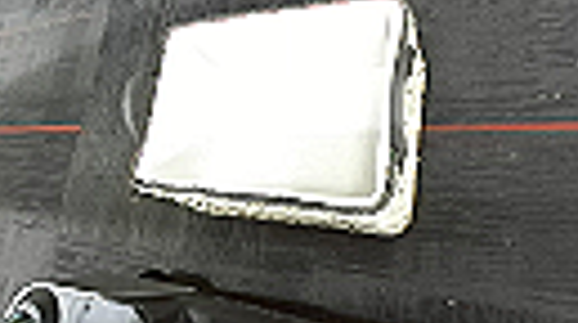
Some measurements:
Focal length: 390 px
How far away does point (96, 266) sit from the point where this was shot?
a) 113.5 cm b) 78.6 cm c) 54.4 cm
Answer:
b)
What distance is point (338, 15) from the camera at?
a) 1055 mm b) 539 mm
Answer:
b)
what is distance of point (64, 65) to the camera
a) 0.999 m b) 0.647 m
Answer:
a)
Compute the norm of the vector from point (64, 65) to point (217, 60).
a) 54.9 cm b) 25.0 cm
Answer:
a)
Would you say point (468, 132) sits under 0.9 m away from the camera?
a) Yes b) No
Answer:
a)
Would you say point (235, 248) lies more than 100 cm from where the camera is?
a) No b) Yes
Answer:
a)
